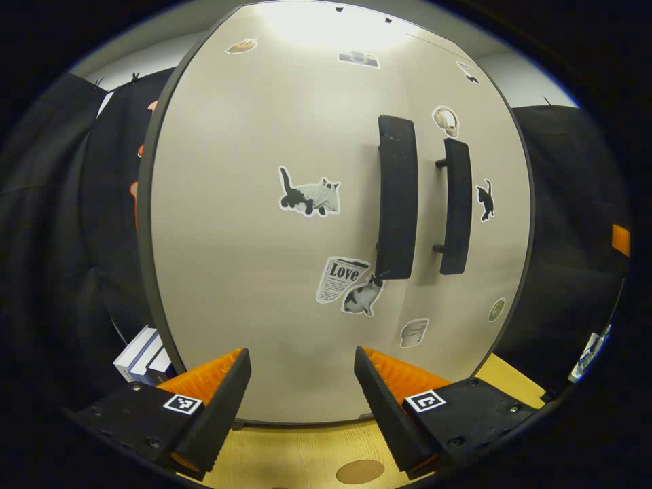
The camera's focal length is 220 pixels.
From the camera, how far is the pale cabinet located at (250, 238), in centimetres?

17.6cm

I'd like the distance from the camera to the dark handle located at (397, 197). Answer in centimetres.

15.5cm

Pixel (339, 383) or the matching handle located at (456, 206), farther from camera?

pixel (339, 383)

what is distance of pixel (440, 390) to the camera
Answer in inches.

2.5in

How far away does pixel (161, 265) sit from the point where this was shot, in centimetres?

16.3cm

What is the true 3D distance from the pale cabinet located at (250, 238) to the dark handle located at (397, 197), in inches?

4.9in

